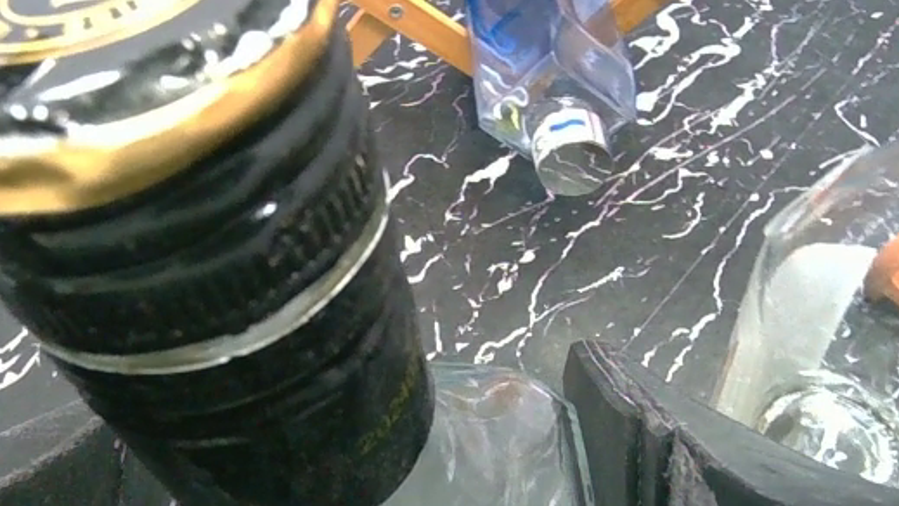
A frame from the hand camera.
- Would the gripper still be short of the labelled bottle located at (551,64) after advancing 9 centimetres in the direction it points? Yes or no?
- Yes.
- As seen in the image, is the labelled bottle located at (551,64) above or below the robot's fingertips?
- Above.
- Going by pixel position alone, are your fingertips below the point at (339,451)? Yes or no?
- No.
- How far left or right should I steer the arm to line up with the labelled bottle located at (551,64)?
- 0.063 metres to the right.
